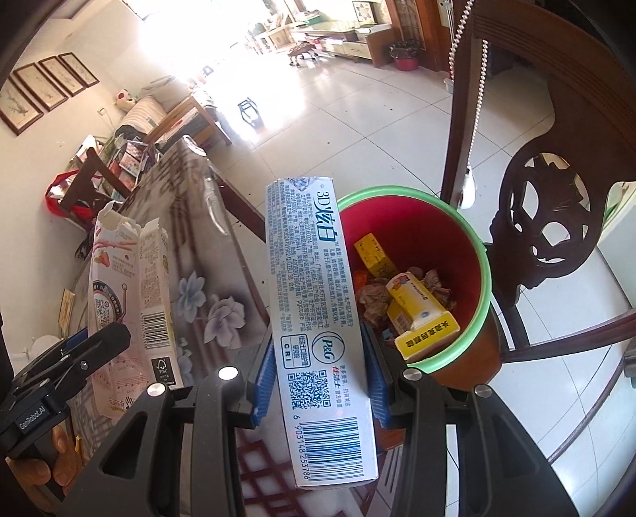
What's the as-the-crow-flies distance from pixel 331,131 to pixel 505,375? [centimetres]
165.6
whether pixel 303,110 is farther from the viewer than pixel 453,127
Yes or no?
yes
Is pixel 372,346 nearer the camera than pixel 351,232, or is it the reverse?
pixel 372,346
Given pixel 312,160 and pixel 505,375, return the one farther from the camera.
pixel 312,160
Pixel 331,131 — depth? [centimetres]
144.9
